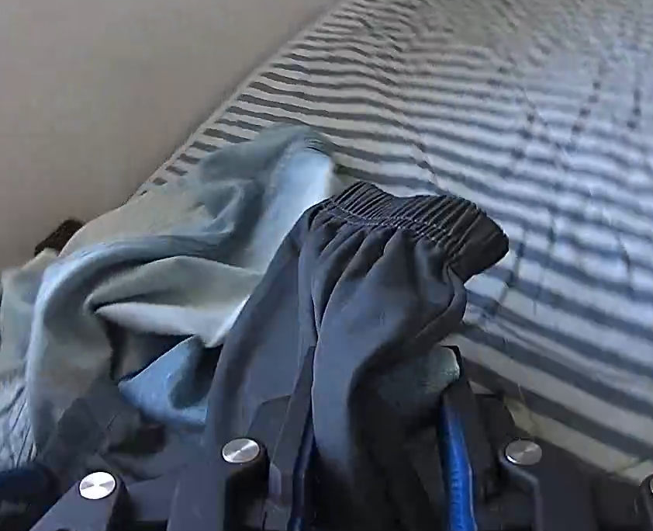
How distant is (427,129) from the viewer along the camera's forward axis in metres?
0.387

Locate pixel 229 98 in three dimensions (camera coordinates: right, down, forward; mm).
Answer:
(-123, -202, 559)

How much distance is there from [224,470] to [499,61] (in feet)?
1.467

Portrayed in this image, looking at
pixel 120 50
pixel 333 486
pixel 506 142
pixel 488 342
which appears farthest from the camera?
pixel 120 50

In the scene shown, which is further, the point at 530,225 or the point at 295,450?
the point at 530,225

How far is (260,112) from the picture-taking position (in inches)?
19.91

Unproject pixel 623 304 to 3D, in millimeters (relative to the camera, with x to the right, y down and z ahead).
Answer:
(164, 24, 229)

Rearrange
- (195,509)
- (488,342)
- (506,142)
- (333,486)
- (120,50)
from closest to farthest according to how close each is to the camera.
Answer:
(195,509) → (333,486) → (488,342) → (506,142) → (120,50)

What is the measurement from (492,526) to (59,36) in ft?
1.844

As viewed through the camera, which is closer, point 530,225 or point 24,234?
point 530,225

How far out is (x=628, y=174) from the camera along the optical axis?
276mm

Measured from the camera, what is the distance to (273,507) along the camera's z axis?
69mm

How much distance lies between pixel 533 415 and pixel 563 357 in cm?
3.6

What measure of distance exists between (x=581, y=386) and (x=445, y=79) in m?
0.319

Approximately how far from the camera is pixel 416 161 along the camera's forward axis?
0.365 meters

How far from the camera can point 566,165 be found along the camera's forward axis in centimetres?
30.4

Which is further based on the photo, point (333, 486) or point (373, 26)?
point (373, 26)

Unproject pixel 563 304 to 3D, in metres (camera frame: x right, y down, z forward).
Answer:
(0.133, 0.024, 0.247)

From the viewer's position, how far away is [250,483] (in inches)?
2.92

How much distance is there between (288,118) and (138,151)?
209mm

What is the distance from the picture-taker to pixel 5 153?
448 mm

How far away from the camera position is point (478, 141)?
353 mm

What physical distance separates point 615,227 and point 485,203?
3.57 inches
